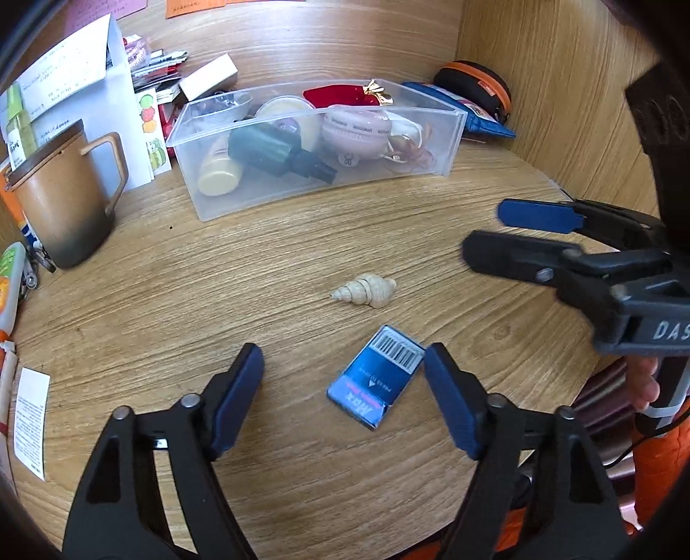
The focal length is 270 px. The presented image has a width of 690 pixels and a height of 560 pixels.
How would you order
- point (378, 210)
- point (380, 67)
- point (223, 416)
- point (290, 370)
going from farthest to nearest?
point (380, 67) > point (378, 210) > point (290, 370) > point (223, 416)

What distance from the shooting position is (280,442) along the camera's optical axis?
98 millimetres

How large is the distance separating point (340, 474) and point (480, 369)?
0.292ft

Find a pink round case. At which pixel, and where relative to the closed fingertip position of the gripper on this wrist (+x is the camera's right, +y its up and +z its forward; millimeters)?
(356, 134), offset (9, 148, 56)

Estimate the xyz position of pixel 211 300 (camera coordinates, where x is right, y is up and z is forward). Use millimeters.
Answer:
(-79, -13, 143)

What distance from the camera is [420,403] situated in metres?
0.11

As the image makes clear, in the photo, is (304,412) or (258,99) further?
(258,99)

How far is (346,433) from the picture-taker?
103 mm

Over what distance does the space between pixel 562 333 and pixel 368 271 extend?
0.490 ft

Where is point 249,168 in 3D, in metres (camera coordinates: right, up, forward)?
(-0.069, 0.080, 0.172)

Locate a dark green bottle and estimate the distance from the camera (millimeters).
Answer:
[275, 153], 171 millimeters

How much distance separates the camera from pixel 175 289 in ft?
0.48

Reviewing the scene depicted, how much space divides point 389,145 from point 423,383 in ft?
0.62

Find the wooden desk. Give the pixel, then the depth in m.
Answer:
(215, 281), 0.152 m

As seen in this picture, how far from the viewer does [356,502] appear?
81 millimetres

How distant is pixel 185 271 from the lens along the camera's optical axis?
0.15m

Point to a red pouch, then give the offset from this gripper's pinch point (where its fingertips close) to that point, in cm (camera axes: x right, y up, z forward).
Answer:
(333,96), offset (-1.2, 23.4, 11.0)

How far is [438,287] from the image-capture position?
15.9cm

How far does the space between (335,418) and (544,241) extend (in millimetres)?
114

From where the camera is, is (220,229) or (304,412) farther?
(220,229)

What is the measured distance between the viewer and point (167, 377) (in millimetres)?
109
